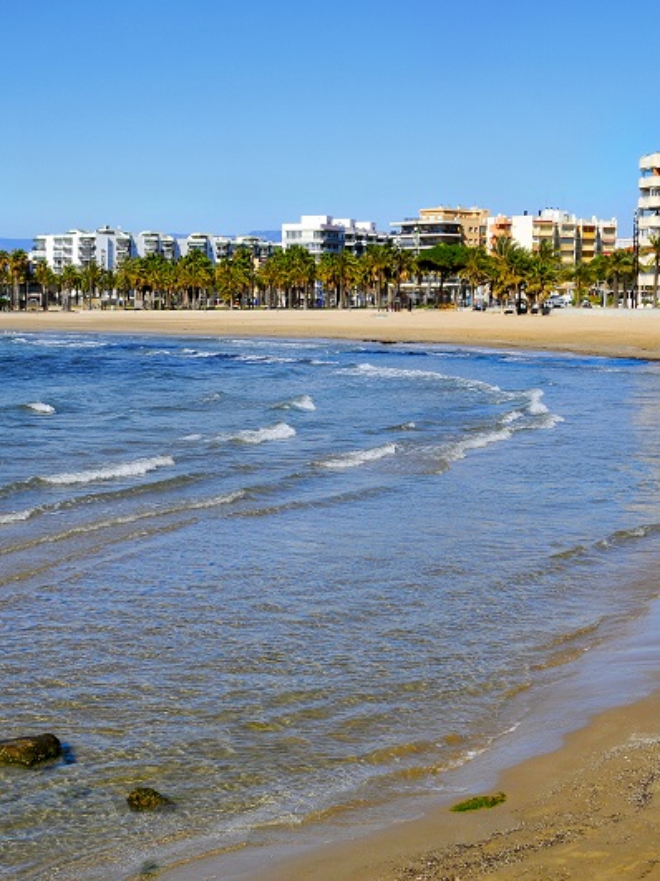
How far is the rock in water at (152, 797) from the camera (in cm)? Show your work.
Edges: (125, 800), (171, 800)
Real size ≈ 22.5 cm
Apparent size = 171 − 125 = 46 px
Focal length ≈ 1290 px
Depth = focal length × real size ÷ apparent size = 1290 × 22.5 ÷ 46 = 631.0 cm
